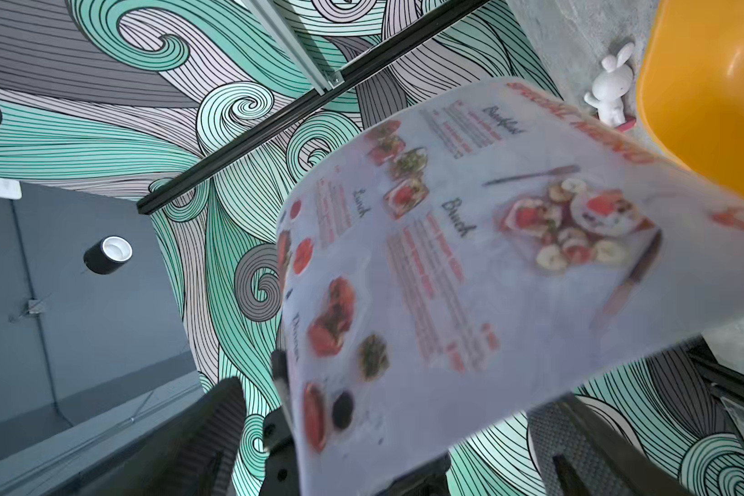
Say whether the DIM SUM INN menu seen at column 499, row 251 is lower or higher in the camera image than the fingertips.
higher
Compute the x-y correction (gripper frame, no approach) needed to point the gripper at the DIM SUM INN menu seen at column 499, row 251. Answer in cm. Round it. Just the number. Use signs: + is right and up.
(3, 4)
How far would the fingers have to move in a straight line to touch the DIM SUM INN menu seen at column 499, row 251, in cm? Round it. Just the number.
6
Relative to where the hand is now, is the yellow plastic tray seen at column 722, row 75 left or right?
right
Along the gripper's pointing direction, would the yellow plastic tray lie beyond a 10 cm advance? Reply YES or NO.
YES
